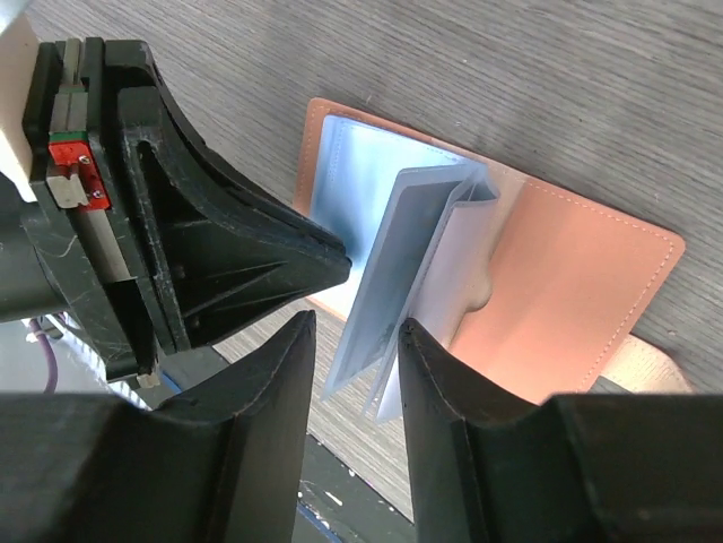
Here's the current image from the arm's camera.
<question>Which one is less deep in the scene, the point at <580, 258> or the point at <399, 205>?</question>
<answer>The point at <399, 205> is the nearer one.</answer>
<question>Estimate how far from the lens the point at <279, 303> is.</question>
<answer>Close to 19.6 cm.</answer>
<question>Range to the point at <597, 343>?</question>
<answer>Looks like 17.4 cm.</answer>
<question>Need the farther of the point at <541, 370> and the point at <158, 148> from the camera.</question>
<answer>The more distant is the point at <541, 370>.</answer>
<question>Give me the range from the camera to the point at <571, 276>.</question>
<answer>It's about 17.2 cm away.</answer>
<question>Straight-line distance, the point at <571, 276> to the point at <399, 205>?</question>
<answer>My estimate is 8.3 cm.</answer>
